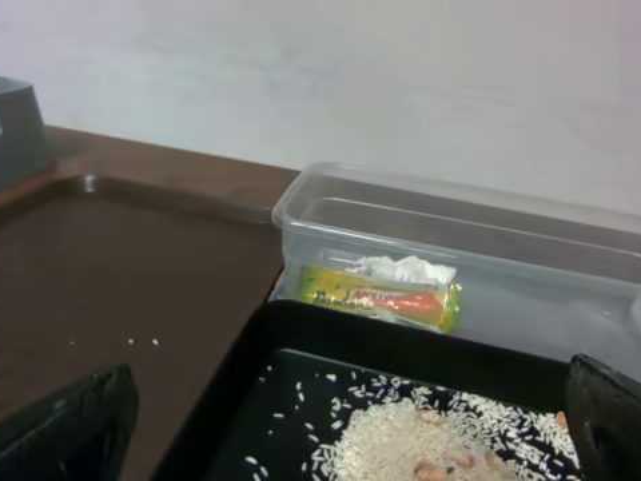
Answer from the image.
Query: Side of the black tray near (301, 341) with respect to the end effector: left or right? Tell me briefly.
Result: Left, as far as I can tell.
Query: Distance the end effector must still advance to draw even with the black tray near (301, 341)? Use inches. Tell me briefly.
Result: 7.5 inches ahead.
